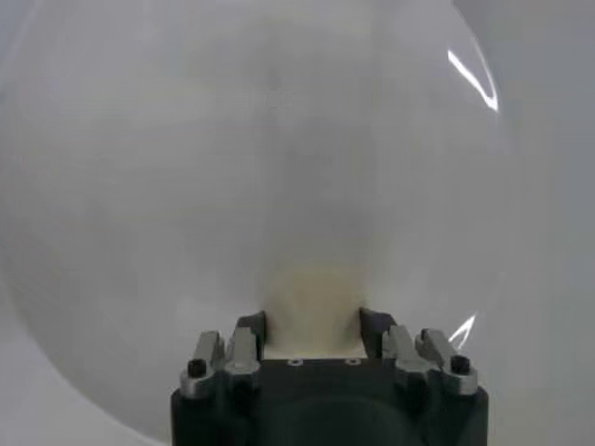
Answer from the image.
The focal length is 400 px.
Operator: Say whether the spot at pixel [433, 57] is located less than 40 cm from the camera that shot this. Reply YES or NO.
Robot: YES.
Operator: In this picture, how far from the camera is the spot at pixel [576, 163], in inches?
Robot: 12.5 in.
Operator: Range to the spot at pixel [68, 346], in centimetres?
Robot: 21.3 cm.
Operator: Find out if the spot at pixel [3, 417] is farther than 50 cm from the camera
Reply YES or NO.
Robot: NO.
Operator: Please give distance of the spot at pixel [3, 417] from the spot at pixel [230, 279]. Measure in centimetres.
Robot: 14.2 cm.
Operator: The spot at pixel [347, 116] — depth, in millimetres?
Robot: 255 mm.
